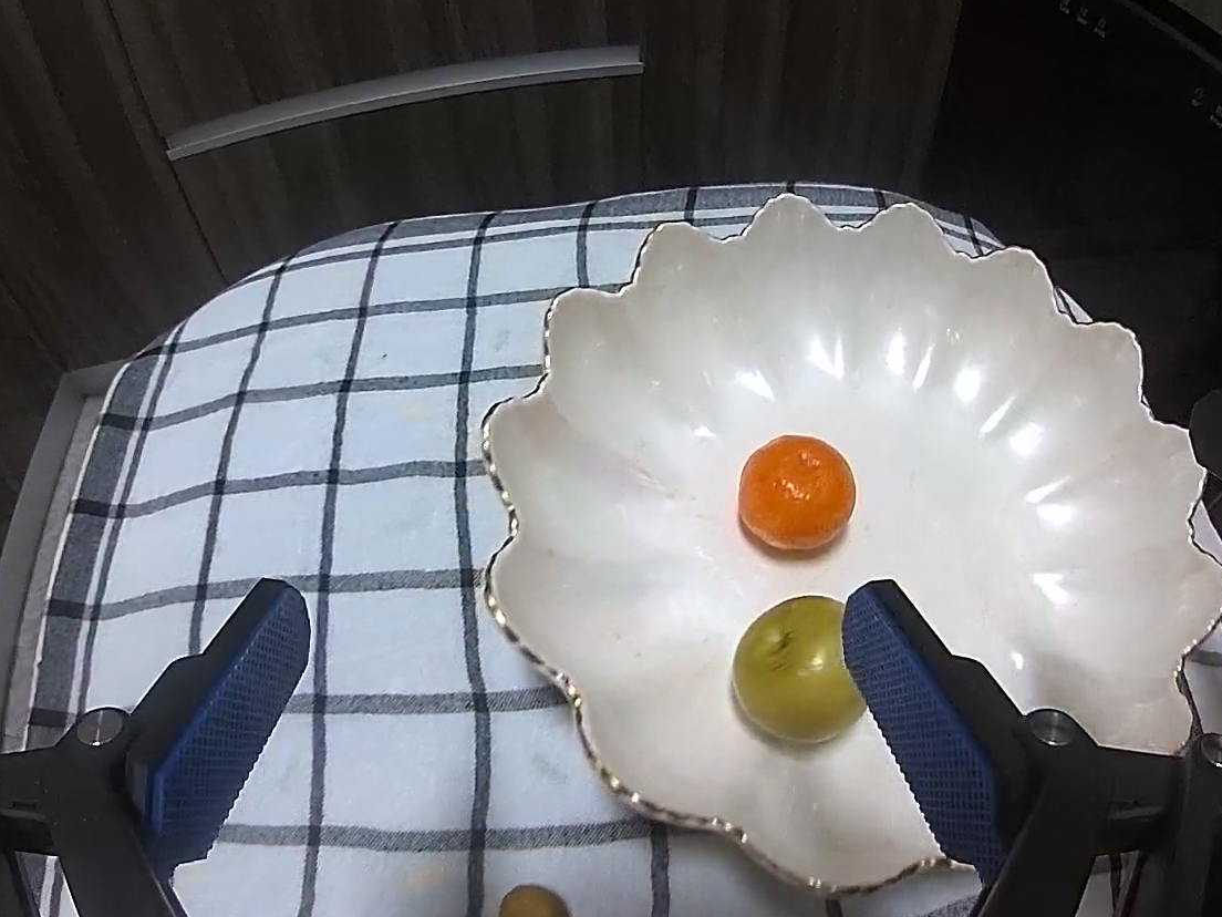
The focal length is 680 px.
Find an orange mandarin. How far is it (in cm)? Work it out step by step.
Position in the image: (797, 493)
Edges: (789, 556), (804, 435)
Size in pixels = sqrt((804 - 789)^2 + (556 - 435)^2) = 122 px
Real size: about 4.6 cm
Distance from the camera = focal length * real size / size in pixels = 680 * 4.6 / 122 = 25.6 cm
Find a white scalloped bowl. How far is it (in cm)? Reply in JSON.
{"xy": [1027, 374], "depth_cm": 26.4}
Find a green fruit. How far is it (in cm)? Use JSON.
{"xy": [795, 684], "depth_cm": 18.3}
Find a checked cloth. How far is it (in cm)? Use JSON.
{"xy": [341, 441], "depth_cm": 30.9}
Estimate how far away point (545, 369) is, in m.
0.26
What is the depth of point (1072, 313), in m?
0.33
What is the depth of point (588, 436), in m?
0.27
